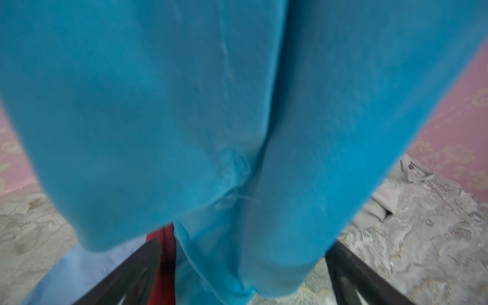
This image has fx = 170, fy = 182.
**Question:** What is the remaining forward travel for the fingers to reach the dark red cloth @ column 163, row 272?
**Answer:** 1.1 in.

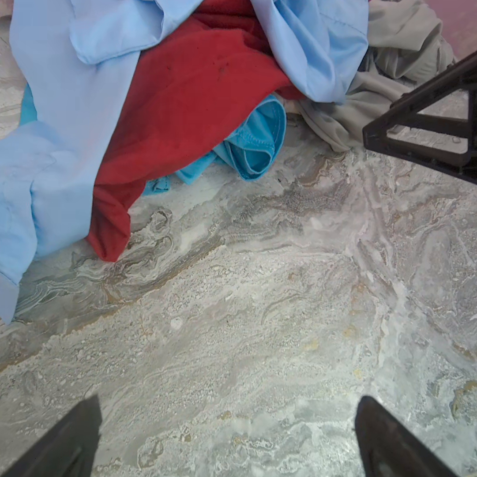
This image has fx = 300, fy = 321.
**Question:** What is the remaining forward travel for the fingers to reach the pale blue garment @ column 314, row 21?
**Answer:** 10.7 in.

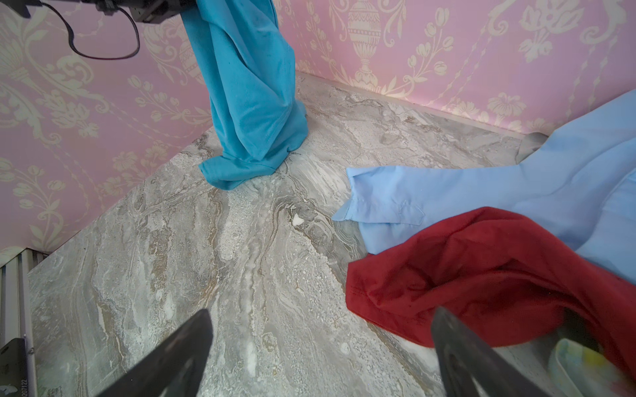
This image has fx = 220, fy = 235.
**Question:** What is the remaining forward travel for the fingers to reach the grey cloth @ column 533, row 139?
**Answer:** 10.8 in.

